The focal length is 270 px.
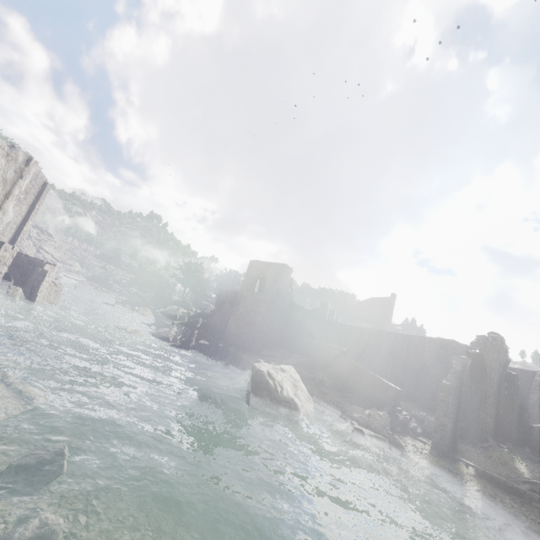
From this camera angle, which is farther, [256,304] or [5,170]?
[256,304]

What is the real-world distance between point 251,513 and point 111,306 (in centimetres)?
3519

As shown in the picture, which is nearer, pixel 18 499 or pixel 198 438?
pixel 18 499

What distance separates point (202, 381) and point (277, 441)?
8951 millimetres

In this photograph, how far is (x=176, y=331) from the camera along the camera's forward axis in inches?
1436

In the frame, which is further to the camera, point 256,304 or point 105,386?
point 256,304

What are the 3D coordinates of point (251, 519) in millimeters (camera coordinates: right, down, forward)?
(-544, 7474, 8094)

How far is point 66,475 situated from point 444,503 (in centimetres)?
1400

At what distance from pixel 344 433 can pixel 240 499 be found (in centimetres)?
928

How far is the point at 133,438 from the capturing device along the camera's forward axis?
32.3 ft

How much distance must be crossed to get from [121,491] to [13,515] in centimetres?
243

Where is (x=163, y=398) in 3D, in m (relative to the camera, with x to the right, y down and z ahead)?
(-5.83, 7.03, 14.75)

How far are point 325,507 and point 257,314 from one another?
23.7 meters

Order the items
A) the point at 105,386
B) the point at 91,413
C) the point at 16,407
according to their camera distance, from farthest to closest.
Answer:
1. the point at 105,386
2. the point at 91,413
3. the point at 16,407

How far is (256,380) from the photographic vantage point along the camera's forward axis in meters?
15.1

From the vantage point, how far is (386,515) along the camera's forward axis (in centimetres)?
1017

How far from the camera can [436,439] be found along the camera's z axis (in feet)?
50.5

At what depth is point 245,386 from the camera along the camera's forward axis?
19.7 metres

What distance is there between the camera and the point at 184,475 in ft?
29.3

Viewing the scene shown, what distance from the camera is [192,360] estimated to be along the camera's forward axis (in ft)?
84.5

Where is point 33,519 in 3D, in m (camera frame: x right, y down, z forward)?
(-4.28, 4.51, 4.89)

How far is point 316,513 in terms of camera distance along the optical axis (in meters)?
9.51

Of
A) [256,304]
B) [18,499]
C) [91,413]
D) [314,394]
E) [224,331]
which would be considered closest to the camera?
[18,499]
